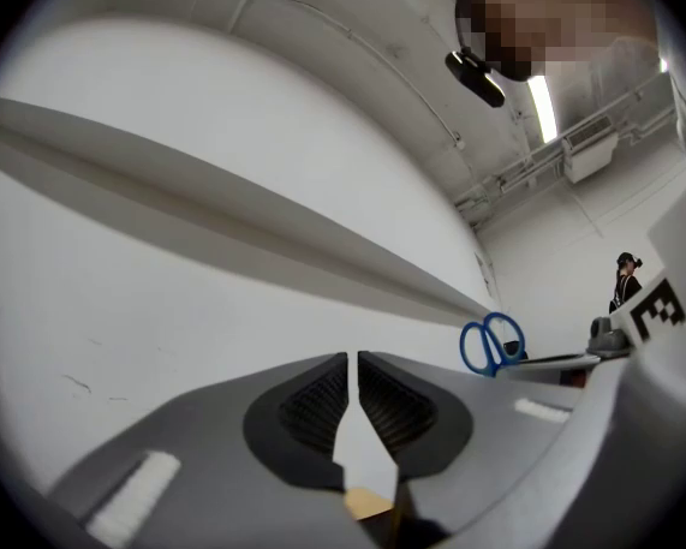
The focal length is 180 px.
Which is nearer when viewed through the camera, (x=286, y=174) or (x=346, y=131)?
(x=286, y=174)

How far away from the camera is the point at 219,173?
0.319 meters

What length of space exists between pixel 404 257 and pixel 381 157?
726mm

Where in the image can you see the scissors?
(489, 346)

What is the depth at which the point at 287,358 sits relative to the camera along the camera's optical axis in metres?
0.431

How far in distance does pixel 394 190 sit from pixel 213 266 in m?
0.864

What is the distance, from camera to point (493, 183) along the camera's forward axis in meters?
1.702

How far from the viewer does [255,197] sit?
388 mm

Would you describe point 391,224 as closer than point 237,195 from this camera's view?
No

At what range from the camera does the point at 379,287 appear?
0.755 metres

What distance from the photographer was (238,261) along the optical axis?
1.430 feet

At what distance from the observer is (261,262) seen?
1.564ft

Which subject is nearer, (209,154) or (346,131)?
(209,154)

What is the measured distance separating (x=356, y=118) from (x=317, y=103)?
40.9 cm

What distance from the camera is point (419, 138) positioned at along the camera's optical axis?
149.6 centimetres

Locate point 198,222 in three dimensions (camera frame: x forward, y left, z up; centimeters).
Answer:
(39.2, 37.9, 13.2)

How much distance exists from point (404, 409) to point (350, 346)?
519mm

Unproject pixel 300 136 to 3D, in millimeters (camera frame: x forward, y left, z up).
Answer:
(538, 151, 490)
